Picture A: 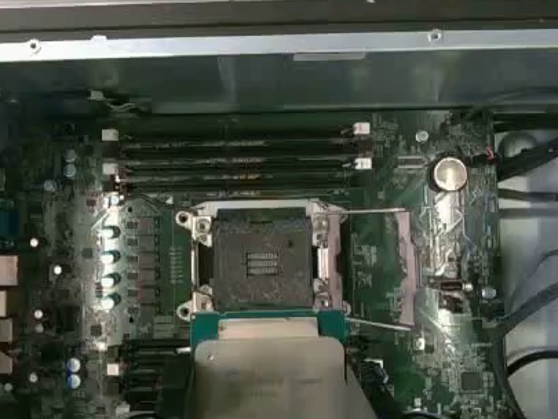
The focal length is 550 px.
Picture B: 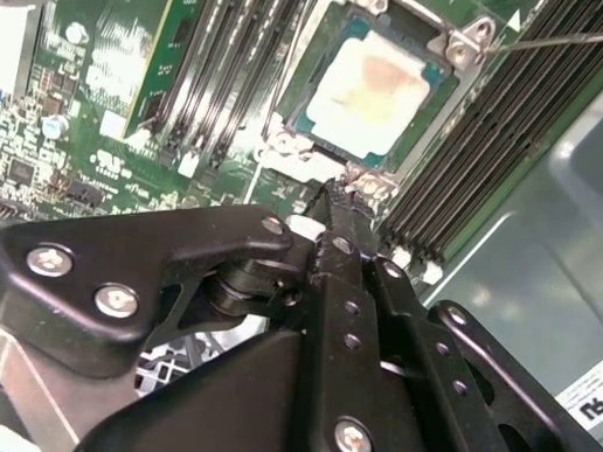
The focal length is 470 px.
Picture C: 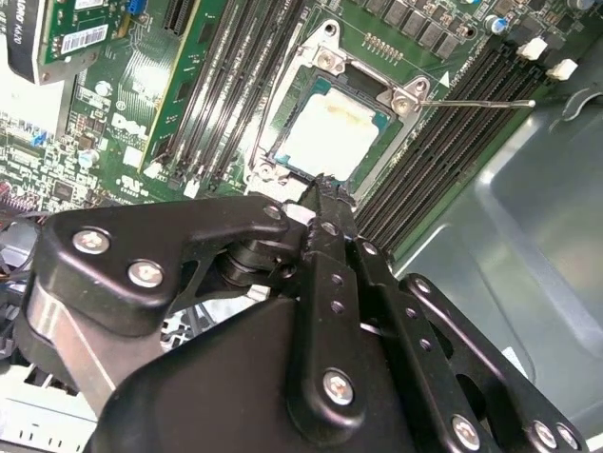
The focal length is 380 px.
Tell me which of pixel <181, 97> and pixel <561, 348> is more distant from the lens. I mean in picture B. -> Pixel <181, 97> is farther.
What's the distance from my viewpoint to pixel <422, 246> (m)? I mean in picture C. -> Maybe 0.253 m.
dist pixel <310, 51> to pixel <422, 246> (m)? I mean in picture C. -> They're about 0.142 m apart.
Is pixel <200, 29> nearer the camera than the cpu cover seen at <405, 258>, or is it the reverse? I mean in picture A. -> Pixel <200, 29> is closer.
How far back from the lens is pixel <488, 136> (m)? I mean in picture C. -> Somewhere near 0.212 m.
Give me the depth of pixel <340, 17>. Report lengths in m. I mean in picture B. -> Its depth is about 0.189 m.
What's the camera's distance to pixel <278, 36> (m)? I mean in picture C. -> Around 0.185 m.
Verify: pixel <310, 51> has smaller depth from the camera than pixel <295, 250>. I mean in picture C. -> no
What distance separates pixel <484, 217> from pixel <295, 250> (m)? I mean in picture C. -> Roughly 0.144 m.
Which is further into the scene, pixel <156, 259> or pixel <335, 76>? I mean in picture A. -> Looks like pixel <156, 259>.
